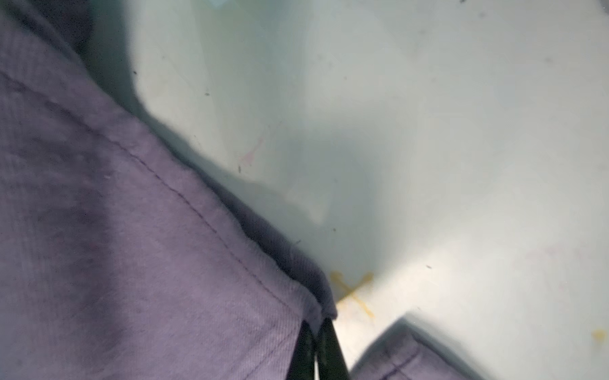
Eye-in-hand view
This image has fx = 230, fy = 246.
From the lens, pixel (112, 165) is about 3.8 in away.
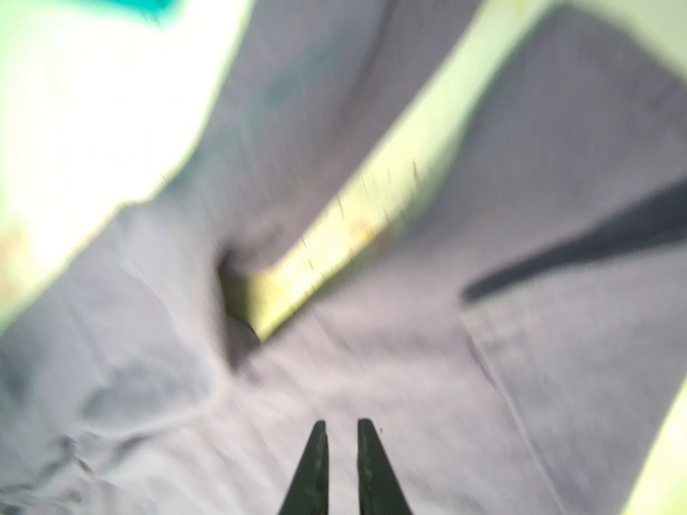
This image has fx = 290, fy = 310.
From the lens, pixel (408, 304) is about 6.8 in away.
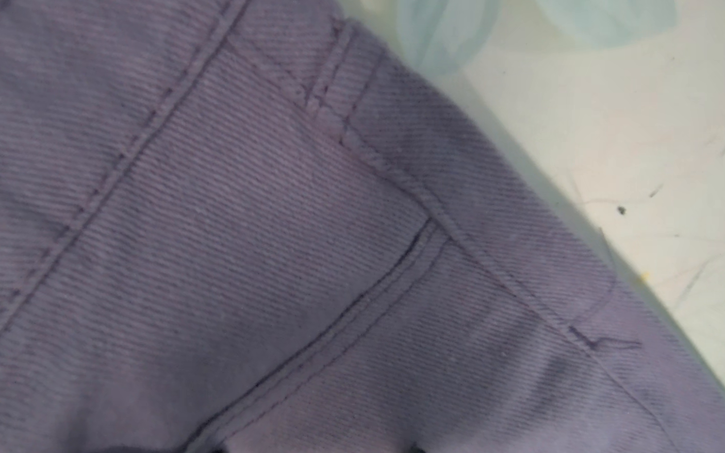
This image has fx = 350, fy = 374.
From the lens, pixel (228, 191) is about 3.3 in away.
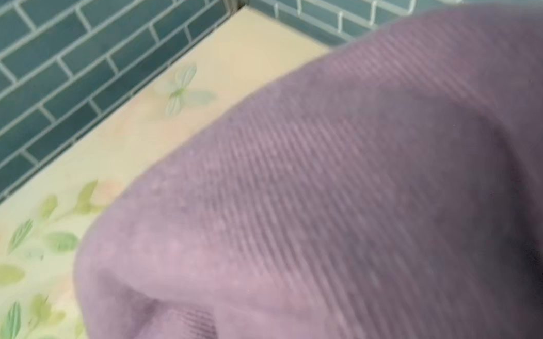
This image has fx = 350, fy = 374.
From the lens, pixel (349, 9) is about 22.3 in away.
